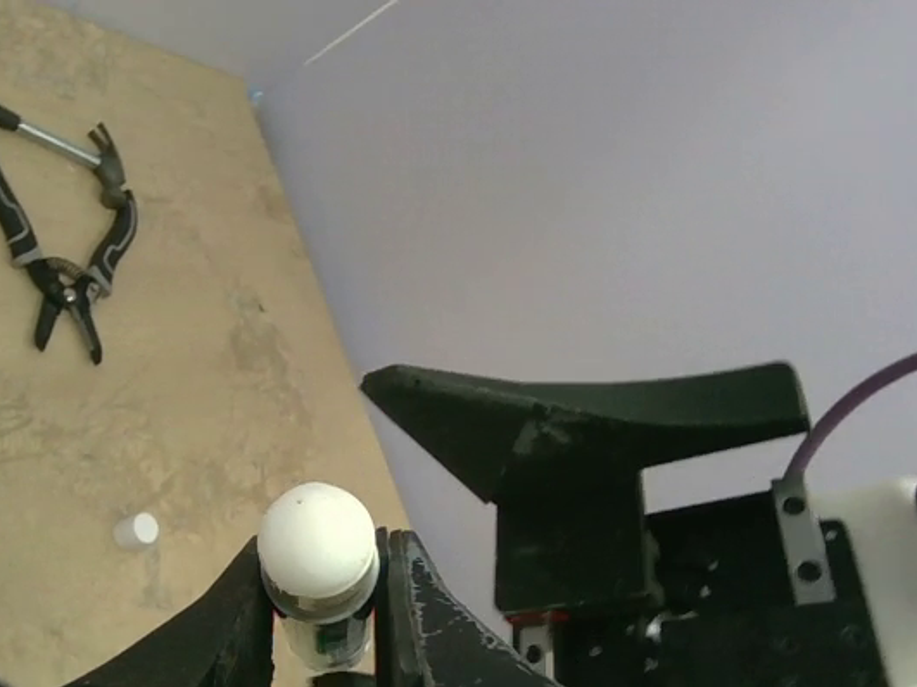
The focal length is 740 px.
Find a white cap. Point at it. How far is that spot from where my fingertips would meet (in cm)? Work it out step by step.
Where the fingertips would meet: pixel (339, 543), depth ≈ 14.8 cm
White cap: pixel (320, 534), depth ≈ 11.0 cm
Forward = object depth − fingertip depth = 11.0 − 14.8 = -3.8 cm
Right of the fingertips ≈ -0.1 cm
Down from the fingertips ≈ -0.7 cm
Total distance = √(forward² + right² + down²) = √((-3.8)² + (-0.1)² + (-0.7)²) = 3.9 cm
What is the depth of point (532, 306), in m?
0.74
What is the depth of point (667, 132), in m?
0.66
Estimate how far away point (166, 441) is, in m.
0.54
